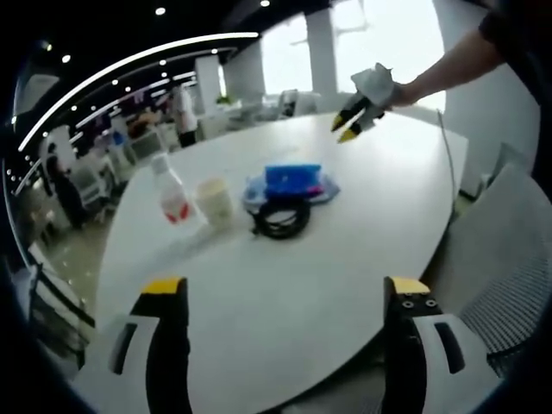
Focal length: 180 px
| the point at (430, 235) distance to camera | 264mm |
| the point at (244, 183) camera range | 497mm |
| depth at the point at (245, 143) | 814mm |
